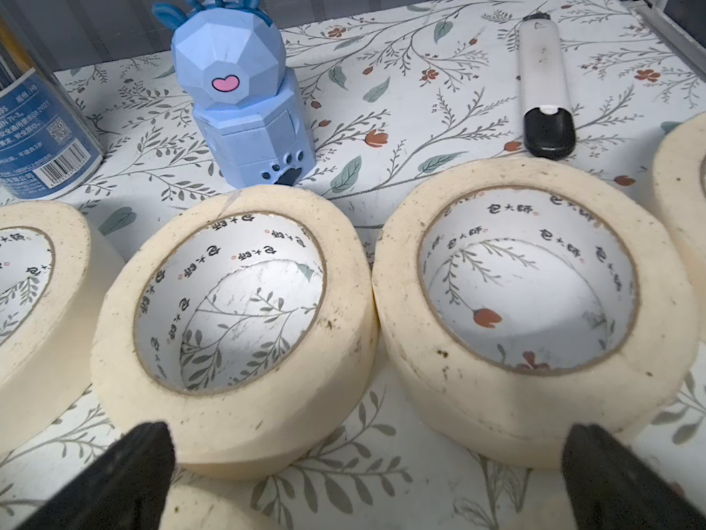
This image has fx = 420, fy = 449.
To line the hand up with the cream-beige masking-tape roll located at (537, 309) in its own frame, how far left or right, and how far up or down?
74 mm right / 36 mm down.
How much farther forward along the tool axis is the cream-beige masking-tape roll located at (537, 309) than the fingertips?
90 mm.
